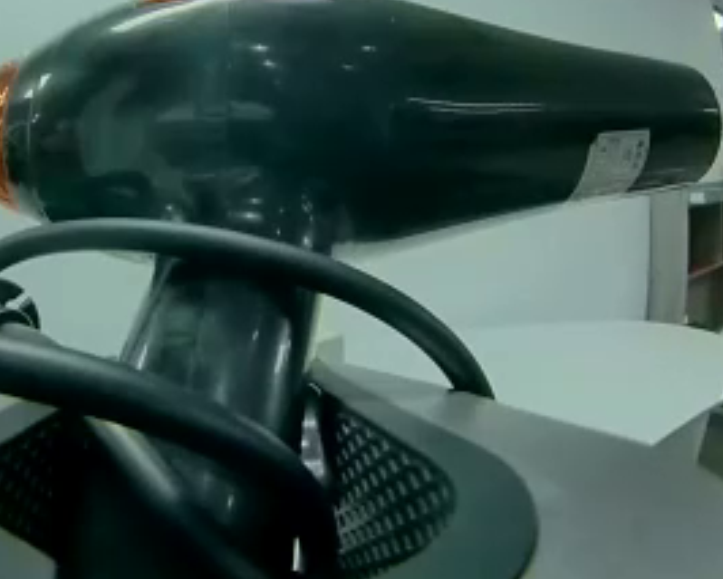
What is the distance between the camera and the spot at pixel (300,191), in cm? Digits only.
10.0
Find the distance between the spot at pixel (77,324) and the camera. Give it in cm. Digits only.
64.1
Depth to the spot at pixel (112,409), please. Give it in cm. Digits only.
6.7
